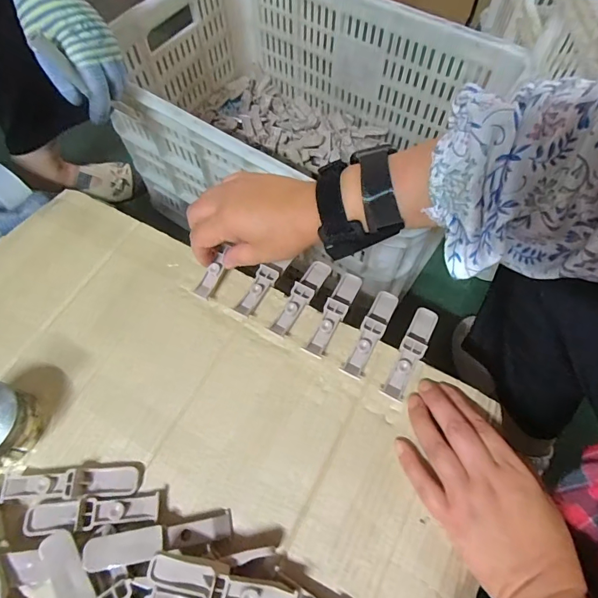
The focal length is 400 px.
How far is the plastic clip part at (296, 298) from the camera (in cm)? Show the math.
Edges: (323, 262), (274, 332)
Physical size ≈ 8.3 cm
Size in pixels = √((323 − 274)² + (332 − 262)²) = 85 px
Distance = focal length × physical size ÷ size in pixels = 400 × 8.3 ÷ 85 = 39.1 cm
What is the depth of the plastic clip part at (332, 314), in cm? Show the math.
Edges: (354, 275), (311, 353)
Physical size ≈ 8.4 cm
Size in pixels = √((354 − 311)² + (353 − 275)²) = 89 px
Distance = focal length × physical size ÷ size in pixels = 400 × 8.4 ÷ 89 = 37.8 cm
